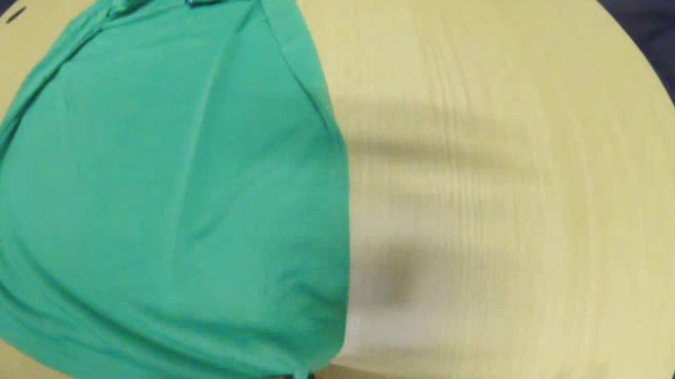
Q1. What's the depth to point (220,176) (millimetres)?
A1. 176

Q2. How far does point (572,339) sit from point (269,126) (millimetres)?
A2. 228

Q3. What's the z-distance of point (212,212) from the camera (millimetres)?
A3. 169

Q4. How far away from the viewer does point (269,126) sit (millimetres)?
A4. 187

